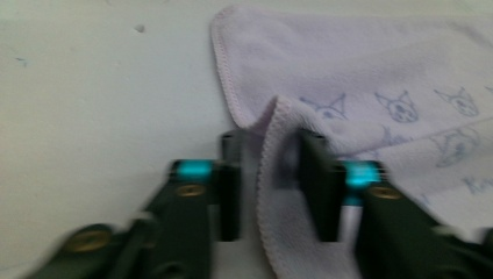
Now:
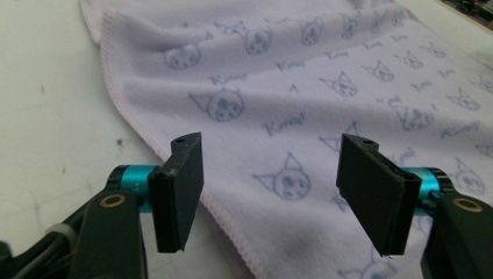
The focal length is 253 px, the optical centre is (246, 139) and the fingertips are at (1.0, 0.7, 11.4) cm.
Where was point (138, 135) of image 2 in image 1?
out of view
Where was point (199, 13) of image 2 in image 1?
[361, 79]
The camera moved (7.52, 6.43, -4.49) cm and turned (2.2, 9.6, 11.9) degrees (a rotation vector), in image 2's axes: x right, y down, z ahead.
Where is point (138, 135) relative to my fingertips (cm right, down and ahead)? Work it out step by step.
Same point in image 1: out of view, so can't triangulate
Depth by eye ~ 13.6 cm
Right of the camera = (x - centre x) * depth / focal length = (138 - 246) * 13.6 / 253 = -5.8 cm
Down from the camera = (y - centre y) * depth / focal length = (135 - 139) * 13.6 / 253 = -0.2 cm
Offset = (right, down, depth) - fingertips = (-5.8, -0.2, 13.6) - (1.0, 0.7, 11.4) = (-6.8, -0.9, 2.2) cm
If I closed now, would that point be between the fingertips? no
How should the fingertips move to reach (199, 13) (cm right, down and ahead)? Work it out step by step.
Same point in image 1: (361, 79)
Lens distortion: small
With the camera's turn undone = (361, 79) rotated by (-2.2, -9.6, -11.9) degrees = (300, 75)
Disparity in x = 300 - 199 = 101 px
Pixels from centre = 300 - 246 = 54 px
Depth = (focal length * move right - pixels from centre * move ahead) / disparity = (253 * 7.52 - 54 * (-4.49)) / 101 = (1902.56 - (-242.46)) / 101 = 2145.02 / 101 = 21.2 cm
Right of the camera = (x - centre x) * depth / focal length = (199 - 246) * 21.2 / 253 = -3.9 cm
Down from the camera = (y - centre y) * depth / focal length = (13 - 139) * 21.2 / 253 = -10.6 cm
Offset = (right, down, depth) - fingertips = (-3.9, -10.6, 21.2) - (1.0, 0.7, 11.4) = (-4.9, -11.3, 9.8) cm
If I closed now, would that point be between the fingertips? no
